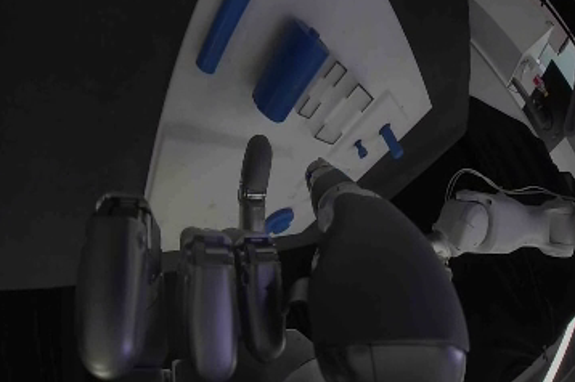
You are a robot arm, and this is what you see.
the cylinder longest dimension ... 6.0 cm
width across the cylinder ... 3.1 cm
